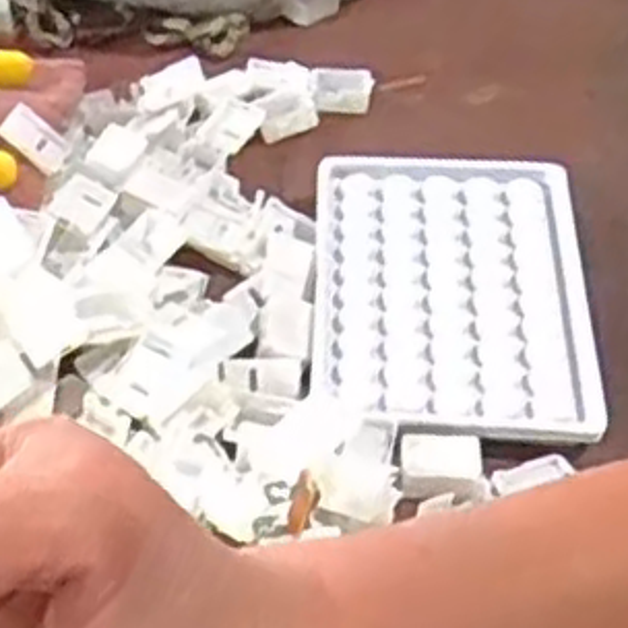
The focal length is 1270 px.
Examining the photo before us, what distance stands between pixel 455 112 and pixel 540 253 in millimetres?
109

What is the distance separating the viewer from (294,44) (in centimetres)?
59.0

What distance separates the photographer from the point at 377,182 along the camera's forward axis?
50.5 cm

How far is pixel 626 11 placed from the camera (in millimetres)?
598

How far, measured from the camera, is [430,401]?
0.434 meters

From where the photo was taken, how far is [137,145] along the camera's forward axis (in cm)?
48.8

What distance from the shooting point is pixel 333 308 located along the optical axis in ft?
1.511

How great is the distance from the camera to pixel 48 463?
232 mm

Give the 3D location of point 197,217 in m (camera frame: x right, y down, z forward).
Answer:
(-0.046, -0.038, 0.496)

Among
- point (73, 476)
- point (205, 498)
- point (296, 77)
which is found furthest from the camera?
point (296, 77)

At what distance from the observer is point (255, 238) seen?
49.4cm

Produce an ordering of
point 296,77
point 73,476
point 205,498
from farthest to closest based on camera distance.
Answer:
point 296,77 → point 205,498 → point 73,476

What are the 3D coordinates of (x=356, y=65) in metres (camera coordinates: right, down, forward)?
(0.019, -0.112, 0.571)

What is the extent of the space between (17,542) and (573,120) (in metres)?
0.391

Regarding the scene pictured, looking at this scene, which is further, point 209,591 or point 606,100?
point 606,100

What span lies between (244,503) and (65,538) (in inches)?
6.84

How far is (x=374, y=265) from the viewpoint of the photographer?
0.477 metres

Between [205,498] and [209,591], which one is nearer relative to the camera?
[209,591]

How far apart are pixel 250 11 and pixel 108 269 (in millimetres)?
206

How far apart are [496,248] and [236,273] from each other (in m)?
0.098

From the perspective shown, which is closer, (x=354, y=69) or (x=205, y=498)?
(x=205, y=498)

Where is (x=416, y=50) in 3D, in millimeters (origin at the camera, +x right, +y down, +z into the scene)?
(46, -120, 582)

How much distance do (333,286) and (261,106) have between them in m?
0.113
